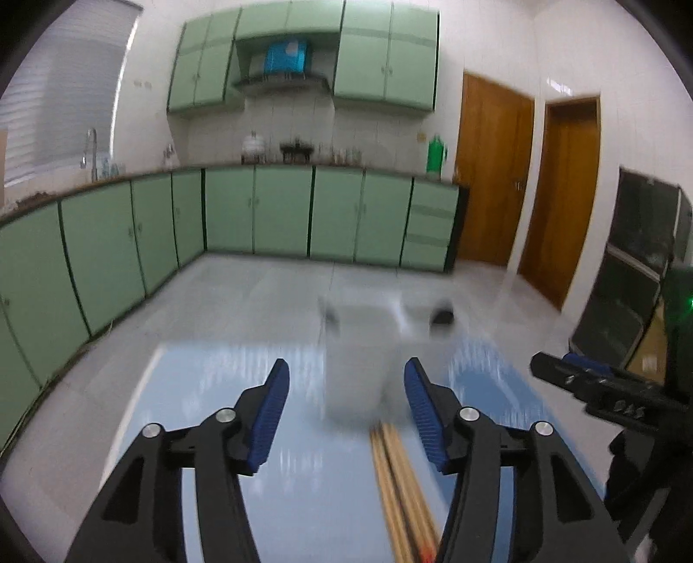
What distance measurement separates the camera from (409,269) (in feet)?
7.014

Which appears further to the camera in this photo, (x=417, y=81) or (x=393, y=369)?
(x=417, y=81)

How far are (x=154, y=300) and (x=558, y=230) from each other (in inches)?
133.89

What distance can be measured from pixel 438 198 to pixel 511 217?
3.991 feet

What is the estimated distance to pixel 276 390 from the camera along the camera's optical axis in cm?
10.2

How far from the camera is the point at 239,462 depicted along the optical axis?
60 millimetres

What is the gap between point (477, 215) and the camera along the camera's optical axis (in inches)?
94.56

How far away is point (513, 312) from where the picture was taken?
1.697 meters

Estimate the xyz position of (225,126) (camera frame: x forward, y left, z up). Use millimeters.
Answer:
(2045, 1195, 1665)

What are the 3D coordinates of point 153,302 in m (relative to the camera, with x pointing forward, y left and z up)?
(1.333, 1.202, -0.050)

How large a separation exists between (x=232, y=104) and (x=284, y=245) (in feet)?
4.666

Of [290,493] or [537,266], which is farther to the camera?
[537,266]

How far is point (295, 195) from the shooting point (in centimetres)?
188.1

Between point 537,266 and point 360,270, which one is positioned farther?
point 537,266

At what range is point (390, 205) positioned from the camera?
189.2cm

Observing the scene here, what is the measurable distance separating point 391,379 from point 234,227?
2.086 metres

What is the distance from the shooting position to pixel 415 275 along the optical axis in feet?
6.833

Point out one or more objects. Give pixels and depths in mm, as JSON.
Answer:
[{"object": "white utensil holder", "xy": [360, 363], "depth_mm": 249}]
